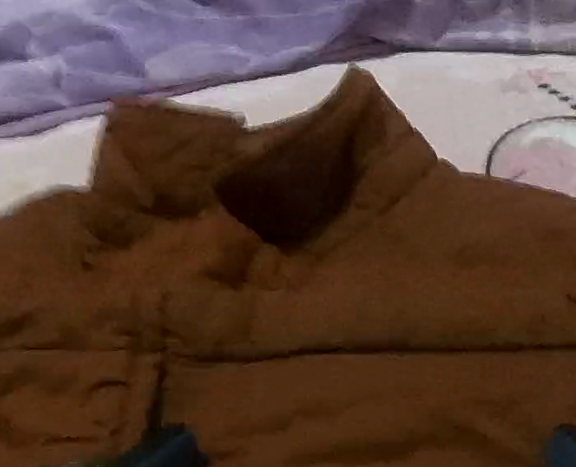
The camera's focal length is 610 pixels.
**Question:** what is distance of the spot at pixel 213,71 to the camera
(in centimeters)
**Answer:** Somewhere near 45.3 centimeters.

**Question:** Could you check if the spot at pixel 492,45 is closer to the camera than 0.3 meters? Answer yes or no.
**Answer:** No

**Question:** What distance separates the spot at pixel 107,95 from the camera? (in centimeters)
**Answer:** Its depth is about 46.5 centimeters.

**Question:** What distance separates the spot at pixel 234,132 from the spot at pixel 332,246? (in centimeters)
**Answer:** Best guess: 5.9 centimeters.

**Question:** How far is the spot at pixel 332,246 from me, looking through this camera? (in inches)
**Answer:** I'd say 9.1 inches.

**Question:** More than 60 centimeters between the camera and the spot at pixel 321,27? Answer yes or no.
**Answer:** No

